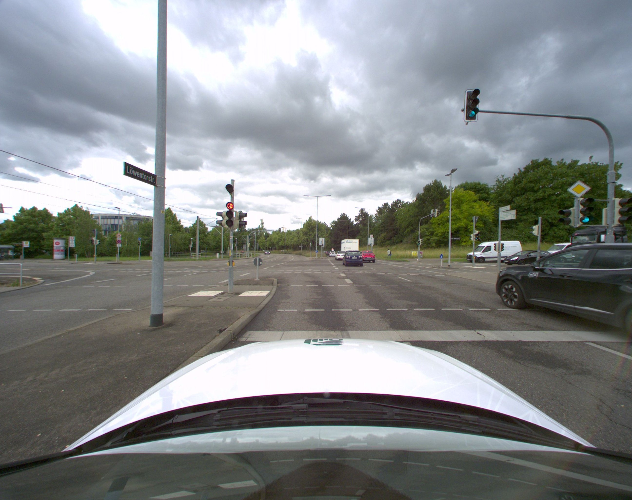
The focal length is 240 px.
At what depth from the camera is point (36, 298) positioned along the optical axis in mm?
7790

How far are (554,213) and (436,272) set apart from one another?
136ft

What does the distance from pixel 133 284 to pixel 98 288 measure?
127 centimetres

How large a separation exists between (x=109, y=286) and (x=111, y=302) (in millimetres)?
4451

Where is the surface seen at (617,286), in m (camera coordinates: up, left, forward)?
(-0.62, -4.89, 3.89)

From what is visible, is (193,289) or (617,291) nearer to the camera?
(617,291)

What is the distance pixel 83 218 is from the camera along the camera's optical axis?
45069 mm

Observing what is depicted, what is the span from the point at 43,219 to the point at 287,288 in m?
78.0

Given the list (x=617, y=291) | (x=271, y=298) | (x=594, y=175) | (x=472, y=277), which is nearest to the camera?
(x=617, y=291)

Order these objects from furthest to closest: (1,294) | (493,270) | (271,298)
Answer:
1. (493,270)
2. (1,294)
3. (271,298)

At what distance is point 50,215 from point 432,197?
291 ft

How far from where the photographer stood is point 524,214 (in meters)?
44.3

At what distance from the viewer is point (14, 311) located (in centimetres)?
619

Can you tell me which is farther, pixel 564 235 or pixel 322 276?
pixel 564 235

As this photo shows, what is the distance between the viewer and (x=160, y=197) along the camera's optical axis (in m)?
4.34

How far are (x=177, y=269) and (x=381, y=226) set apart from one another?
64.9 metres

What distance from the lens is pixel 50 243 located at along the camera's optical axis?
166ft

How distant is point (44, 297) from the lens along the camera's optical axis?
8096mm

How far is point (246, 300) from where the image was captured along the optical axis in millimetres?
7020

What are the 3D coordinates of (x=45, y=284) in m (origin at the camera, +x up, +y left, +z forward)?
(-1.66, 12.93, 11.14)

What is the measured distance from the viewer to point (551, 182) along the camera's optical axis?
41.6m

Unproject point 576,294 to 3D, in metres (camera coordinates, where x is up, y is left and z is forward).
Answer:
(-0.86, -4.87, 4.50)

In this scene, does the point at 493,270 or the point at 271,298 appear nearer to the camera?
the point at 271,298
